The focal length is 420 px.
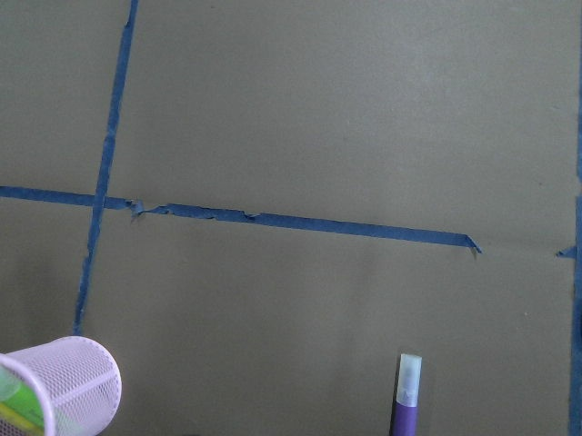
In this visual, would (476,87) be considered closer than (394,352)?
No

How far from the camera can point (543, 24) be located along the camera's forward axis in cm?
36.1

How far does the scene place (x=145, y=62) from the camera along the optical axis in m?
0.379

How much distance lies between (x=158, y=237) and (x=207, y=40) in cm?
18.2

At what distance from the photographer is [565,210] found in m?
0.339

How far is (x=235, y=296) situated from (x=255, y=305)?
1.8cm

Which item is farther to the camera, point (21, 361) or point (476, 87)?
point (476, 87)

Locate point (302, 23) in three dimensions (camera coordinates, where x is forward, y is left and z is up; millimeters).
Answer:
(375, -9, 173)

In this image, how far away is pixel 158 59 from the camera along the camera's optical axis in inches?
14.90

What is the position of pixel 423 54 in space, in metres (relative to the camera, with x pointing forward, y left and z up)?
(0.364, -0.114, 0.140)

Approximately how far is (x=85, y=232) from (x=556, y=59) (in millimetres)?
428

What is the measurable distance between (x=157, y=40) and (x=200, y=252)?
0.649 ft

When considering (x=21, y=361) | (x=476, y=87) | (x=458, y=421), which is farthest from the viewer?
(x=476, y=87)

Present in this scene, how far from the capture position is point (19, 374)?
0.253 m

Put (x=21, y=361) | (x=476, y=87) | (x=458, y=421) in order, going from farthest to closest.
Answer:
(x=476, y=87)
(x=458, y=421)
(x=21, y=361)

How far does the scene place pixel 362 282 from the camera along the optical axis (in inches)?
13.42

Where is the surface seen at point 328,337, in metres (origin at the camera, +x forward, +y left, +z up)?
(0.337, -0.029, -0.097)

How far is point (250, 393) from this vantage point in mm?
334

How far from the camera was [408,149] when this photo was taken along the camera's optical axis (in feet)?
1.160

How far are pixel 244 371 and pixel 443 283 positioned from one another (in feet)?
0.573

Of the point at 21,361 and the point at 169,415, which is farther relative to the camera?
the point at 169,415

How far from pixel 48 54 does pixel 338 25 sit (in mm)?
267

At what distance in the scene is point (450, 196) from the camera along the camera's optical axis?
346 mm
